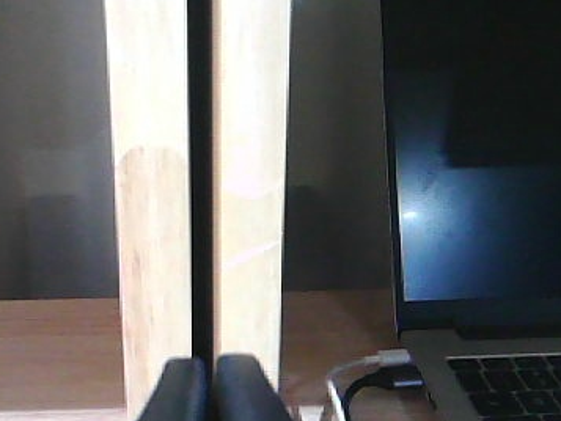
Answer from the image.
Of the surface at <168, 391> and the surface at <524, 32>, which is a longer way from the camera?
Farther: the surface at <524, 32>
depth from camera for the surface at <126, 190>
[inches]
Approximately 7.5 in.
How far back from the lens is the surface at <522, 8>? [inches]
It's 19.1 in away.
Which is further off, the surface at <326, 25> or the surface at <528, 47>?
Looks like the surface at <326, 25>.
